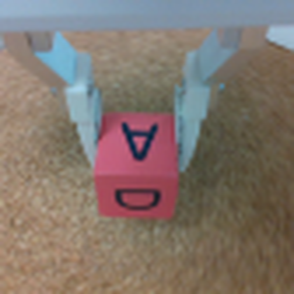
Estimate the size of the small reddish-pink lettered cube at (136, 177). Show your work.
Physical size ≈ 5.1 cm
Edges: (136, 113), (136, 215)
Size in pixels = 215 − 113 = 102 px
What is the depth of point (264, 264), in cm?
19.9
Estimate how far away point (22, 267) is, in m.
0.20
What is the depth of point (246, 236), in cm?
20.8
